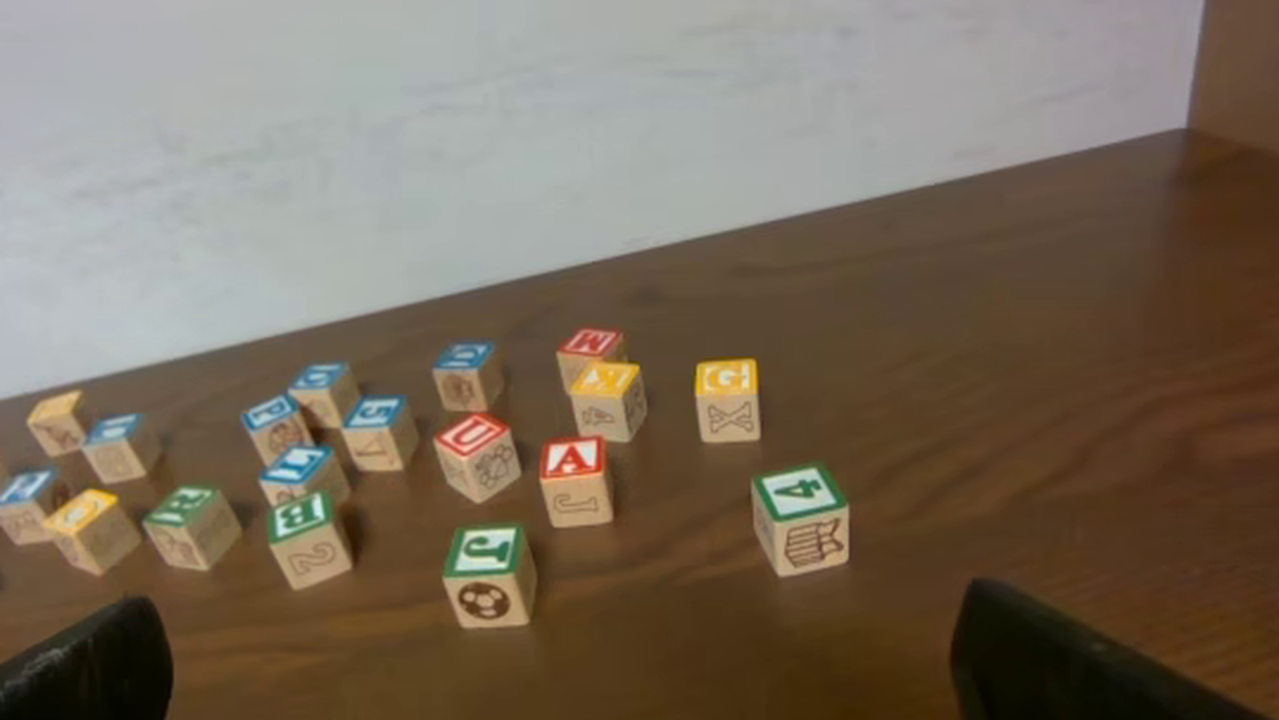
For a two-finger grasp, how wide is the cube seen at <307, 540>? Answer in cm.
3 cm

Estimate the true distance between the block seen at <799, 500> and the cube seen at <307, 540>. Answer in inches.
9 in

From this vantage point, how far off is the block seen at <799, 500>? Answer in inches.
12 in

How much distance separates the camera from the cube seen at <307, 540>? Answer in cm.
35 cm

